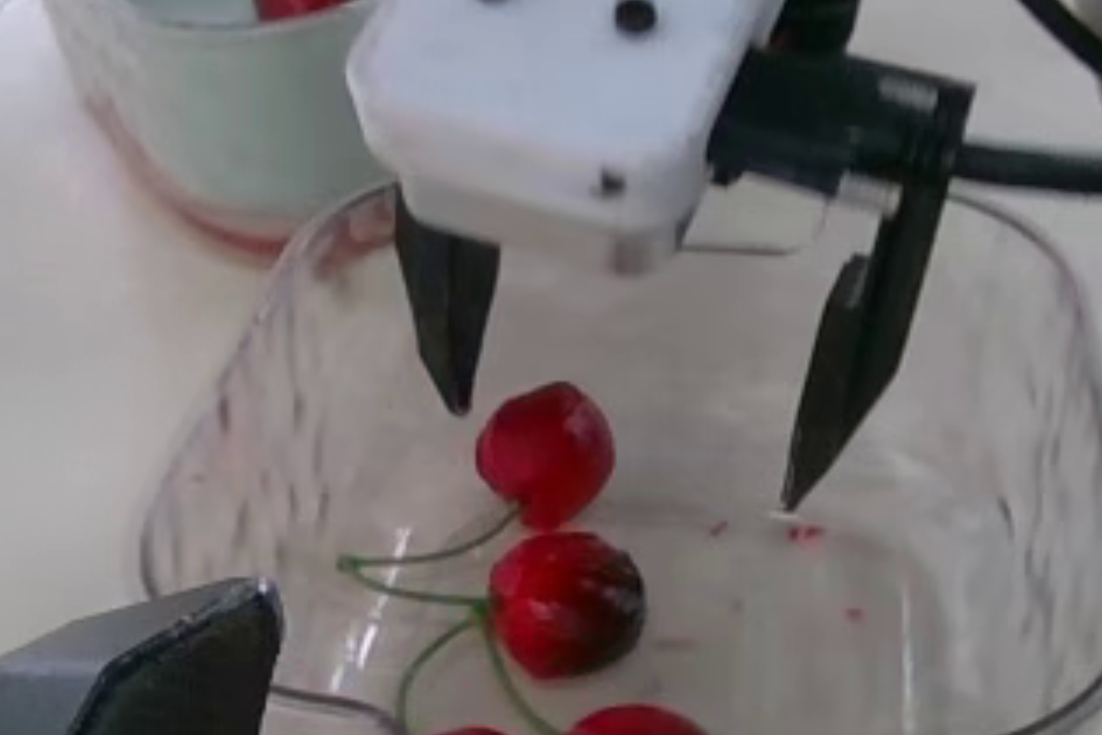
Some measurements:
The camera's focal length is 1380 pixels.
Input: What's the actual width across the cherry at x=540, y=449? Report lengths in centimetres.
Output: Something like 2.8 cm.
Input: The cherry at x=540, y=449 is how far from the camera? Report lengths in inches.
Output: Maybe 11.5 in.
